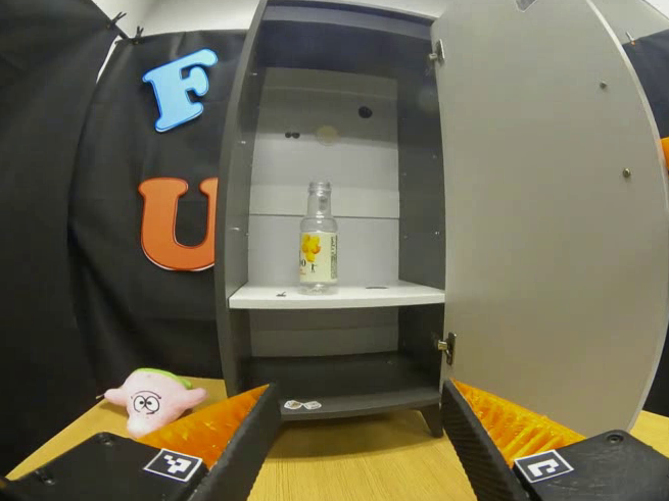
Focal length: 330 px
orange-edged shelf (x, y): Not visible.
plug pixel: Can't see any plug.
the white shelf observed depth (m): 0.494
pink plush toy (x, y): (153, 399)
